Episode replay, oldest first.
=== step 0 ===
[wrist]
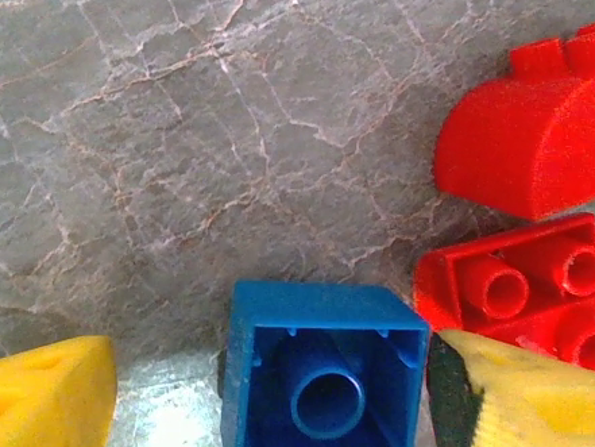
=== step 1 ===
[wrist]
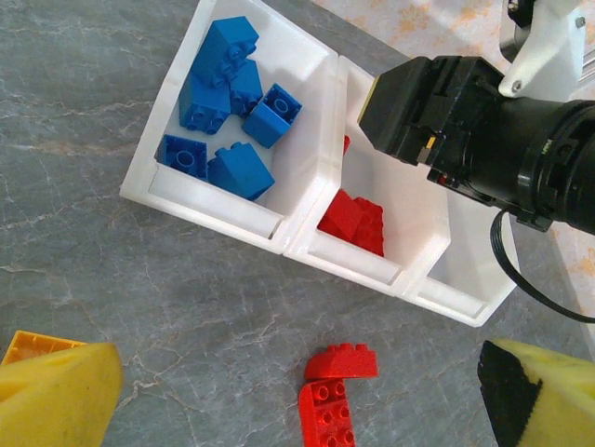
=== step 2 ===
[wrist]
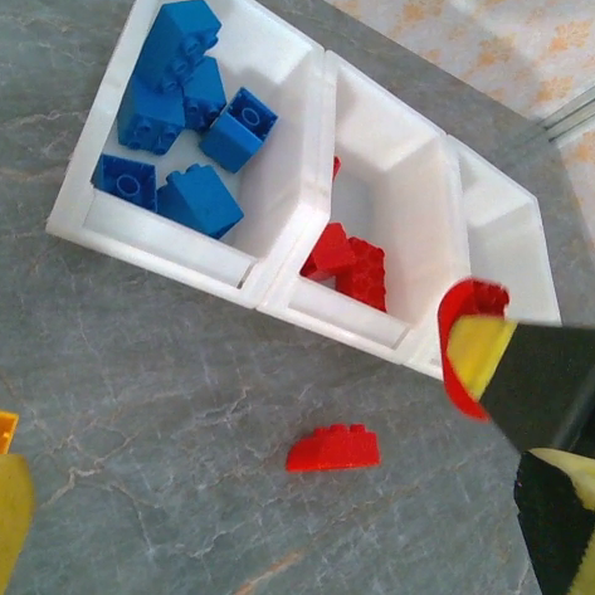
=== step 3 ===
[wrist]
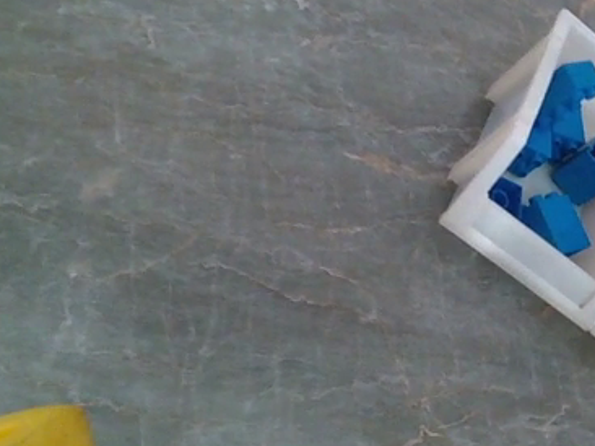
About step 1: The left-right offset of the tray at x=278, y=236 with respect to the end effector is fourteen millimetres left.
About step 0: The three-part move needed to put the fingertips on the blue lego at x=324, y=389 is eleven millimetres right, eight millimetres down and one millimetre forward.
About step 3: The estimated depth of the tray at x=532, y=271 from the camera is three hundred eighty-six millimetres.
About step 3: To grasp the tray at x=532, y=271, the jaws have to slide right.
